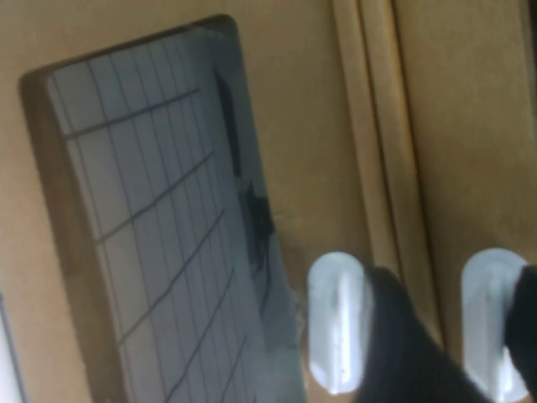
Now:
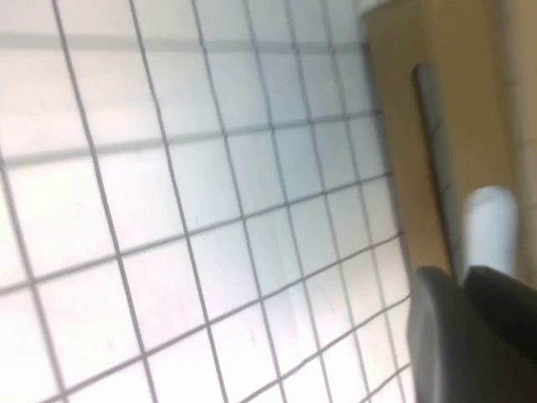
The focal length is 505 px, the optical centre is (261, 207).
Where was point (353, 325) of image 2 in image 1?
out of view
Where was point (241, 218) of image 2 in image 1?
out of view
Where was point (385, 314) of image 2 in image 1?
out of view
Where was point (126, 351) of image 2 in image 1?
out of view
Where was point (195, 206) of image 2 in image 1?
out of view
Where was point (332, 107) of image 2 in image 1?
out of view
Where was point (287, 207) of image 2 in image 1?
out of view
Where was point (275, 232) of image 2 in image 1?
out of view
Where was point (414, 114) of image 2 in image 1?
[35, 172]
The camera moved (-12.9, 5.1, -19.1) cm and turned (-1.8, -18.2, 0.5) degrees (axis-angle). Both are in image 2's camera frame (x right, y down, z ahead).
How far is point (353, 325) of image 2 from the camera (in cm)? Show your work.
Match in image 1: out of view, so can't triangulate
Depth by eye: about 35.2 cm
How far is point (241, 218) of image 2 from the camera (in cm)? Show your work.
Match in image 1: out of view, so can't triangulate
Depth by eye: about 29.3 cm
